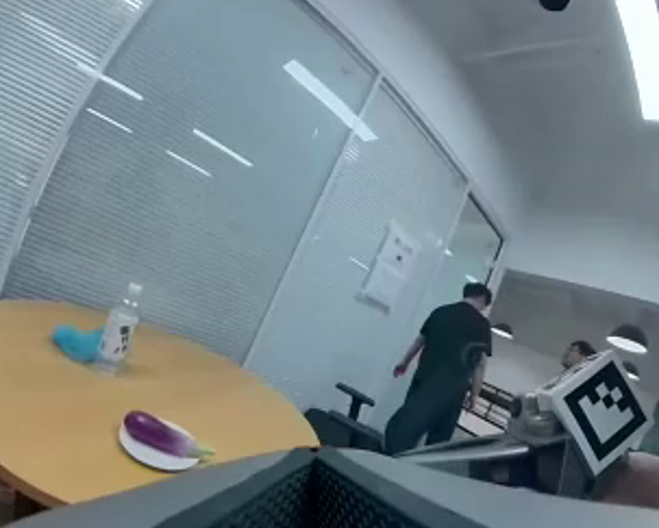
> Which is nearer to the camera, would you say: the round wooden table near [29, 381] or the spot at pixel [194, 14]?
That's the round wooden table near [29, 381].
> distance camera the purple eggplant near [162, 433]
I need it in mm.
Somewhere near 489 millimeters.
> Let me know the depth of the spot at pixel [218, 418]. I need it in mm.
Depth: 732 millimeters.
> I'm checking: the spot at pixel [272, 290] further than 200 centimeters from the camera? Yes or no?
no
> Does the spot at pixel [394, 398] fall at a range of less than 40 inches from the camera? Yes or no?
no
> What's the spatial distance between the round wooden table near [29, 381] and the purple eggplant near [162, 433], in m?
Straight line: 0.292 meters.
